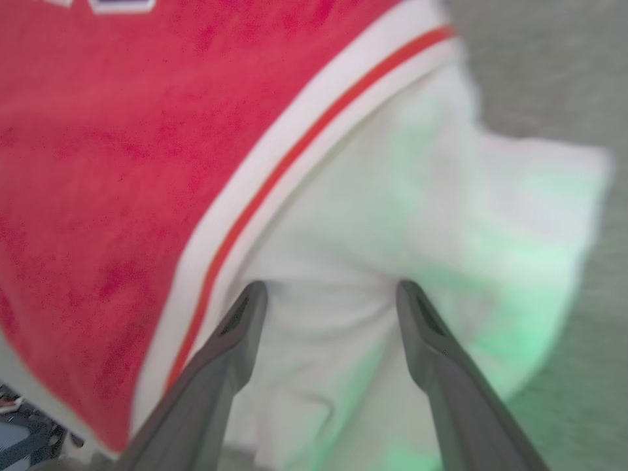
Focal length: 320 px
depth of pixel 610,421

9.9 cm

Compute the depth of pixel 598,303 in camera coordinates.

9.9 cm

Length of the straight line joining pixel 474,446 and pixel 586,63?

11.0 cm

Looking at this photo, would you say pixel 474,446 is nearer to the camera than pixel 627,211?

yes

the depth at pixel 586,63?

9.2 cm

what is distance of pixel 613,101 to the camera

9.1 cm

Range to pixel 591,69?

9.2 cm

